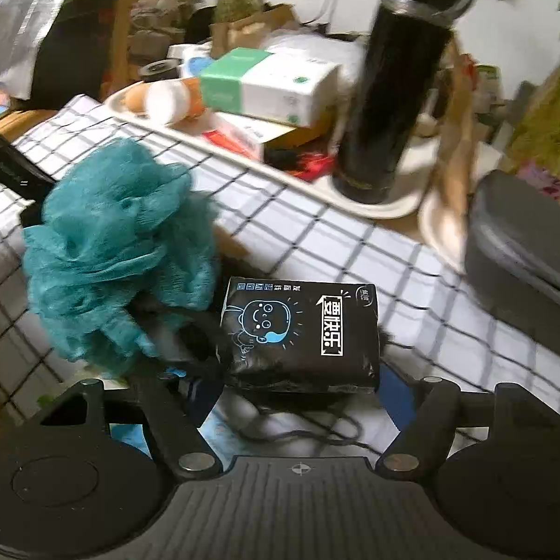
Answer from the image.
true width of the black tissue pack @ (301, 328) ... 6.2 centimeters.
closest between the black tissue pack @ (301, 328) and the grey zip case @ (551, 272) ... The black tissue pack.
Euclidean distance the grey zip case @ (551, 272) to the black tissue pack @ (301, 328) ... 20.0 centimeters.
